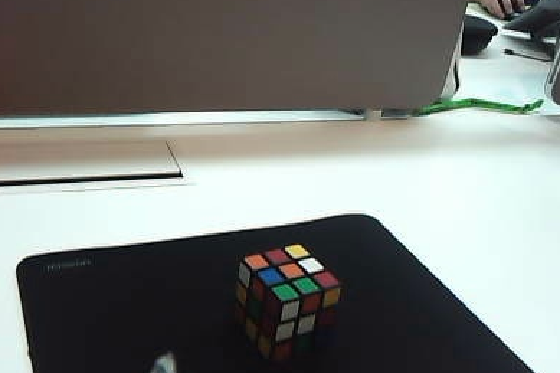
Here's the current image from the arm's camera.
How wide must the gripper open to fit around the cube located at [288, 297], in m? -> Roughly 0.088 metres.
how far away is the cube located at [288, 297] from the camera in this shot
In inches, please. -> The cube located at [288, 297] sits about 18.3 inches away.
